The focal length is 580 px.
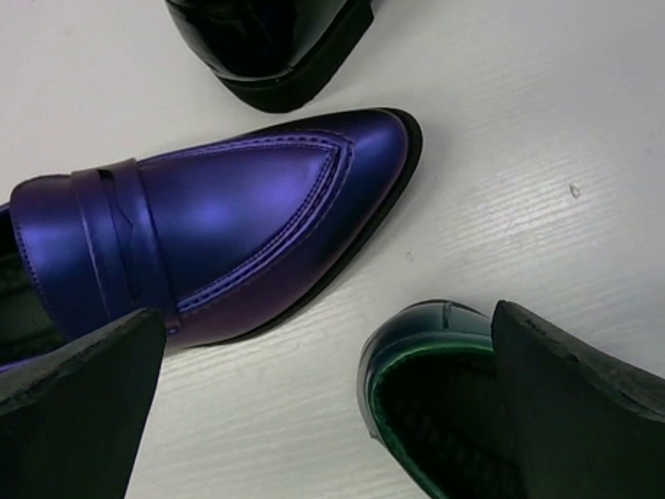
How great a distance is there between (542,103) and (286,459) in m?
0.233

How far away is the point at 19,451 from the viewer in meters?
0.086

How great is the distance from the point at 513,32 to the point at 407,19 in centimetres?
5.8

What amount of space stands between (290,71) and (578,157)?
0.154 metres

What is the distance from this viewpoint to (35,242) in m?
0.250

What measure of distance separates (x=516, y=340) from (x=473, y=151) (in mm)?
190

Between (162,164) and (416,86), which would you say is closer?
(162,164)

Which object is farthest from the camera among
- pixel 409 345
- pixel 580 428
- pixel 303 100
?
pixel 303 100

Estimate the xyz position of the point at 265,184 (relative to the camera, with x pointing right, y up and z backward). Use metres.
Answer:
(-0.031, 0.030, -0.268)

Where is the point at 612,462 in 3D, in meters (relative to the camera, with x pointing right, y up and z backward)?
(0.041, -0.031, -0.082)

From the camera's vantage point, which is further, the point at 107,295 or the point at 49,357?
the point at 107,295

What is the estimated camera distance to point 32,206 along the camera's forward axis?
0.253 m

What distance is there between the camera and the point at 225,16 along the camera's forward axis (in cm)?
24.7

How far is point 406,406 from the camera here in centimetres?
21.4

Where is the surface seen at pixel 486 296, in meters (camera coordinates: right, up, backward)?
(0.079, -0.024, -0.293)

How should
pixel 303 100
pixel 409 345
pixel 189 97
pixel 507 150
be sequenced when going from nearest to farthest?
pixel 409 345, pixel 507 150, pixel 303 100, pixel 189 97

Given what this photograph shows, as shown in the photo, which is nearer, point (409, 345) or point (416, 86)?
point (409, 345)

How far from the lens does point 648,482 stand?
0.072 m

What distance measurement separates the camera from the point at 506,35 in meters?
0.303

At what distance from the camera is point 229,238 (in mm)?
269

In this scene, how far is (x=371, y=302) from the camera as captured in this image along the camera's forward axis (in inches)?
12.09

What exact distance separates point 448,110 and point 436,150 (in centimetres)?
2.2

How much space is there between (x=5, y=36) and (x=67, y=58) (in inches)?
2.13
